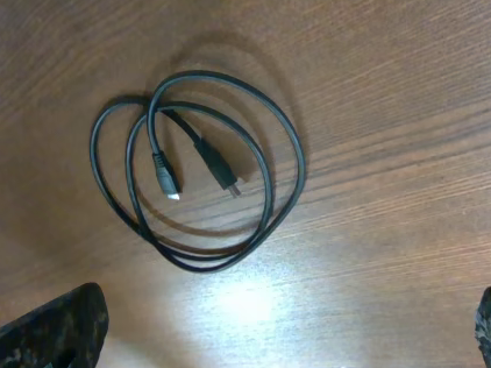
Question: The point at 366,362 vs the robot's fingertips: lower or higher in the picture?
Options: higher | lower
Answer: lower

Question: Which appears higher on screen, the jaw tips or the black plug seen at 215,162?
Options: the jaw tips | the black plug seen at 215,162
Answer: the black plug seen at 215,162

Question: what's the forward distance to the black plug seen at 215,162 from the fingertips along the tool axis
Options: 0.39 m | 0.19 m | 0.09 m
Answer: 0.19 m

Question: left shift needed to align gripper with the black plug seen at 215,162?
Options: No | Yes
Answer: Yes

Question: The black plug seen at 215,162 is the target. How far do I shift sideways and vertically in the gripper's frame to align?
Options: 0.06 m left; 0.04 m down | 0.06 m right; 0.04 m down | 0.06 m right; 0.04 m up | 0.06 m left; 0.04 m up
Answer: 0.06 m left; 0.04 m down

